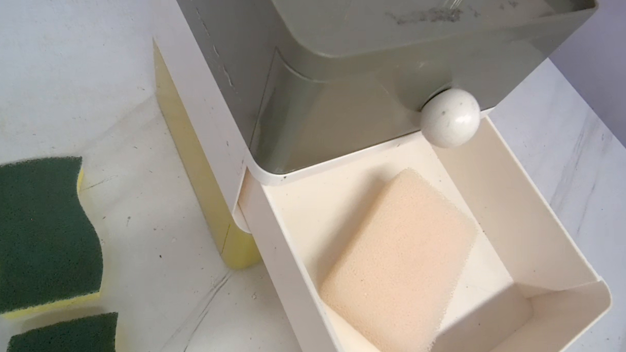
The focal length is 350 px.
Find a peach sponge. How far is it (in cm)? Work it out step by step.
Position in the image: (399, 269)
Edges: (362, 335), (451, 202)
Size in the image = √((451 - 362)² + (335 - 202)²) = 160 px
Real size ≈ 11.5 cm
Distance = focal length · real size / size in the image = 350 · 11.5 / 160 = 25.2 cm
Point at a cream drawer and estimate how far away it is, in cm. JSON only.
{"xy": [565, 322], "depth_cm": 23.7}
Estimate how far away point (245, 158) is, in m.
0.190
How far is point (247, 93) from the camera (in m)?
0.163
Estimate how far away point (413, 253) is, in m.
0.238
